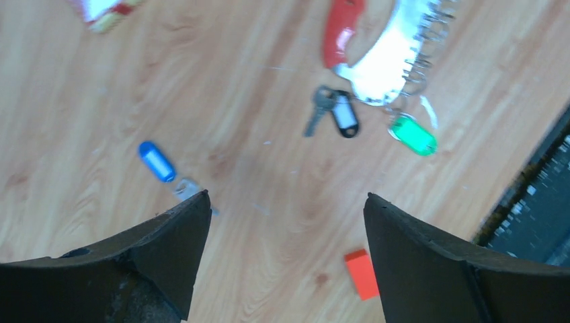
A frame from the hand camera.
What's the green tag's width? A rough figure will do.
0.02 m
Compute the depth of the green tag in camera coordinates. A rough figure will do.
0.28 m
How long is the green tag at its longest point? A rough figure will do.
0.05 m
